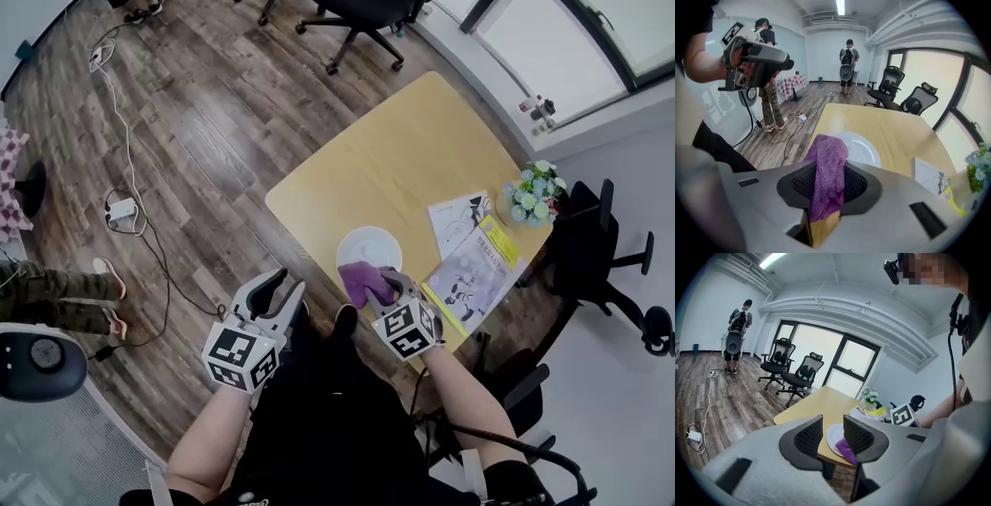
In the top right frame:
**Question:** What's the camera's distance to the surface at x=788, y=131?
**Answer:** 1.22 metres

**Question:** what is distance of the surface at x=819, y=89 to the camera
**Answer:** 2.94 metres

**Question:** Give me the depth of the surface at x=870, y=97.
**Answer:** 2.39 metres

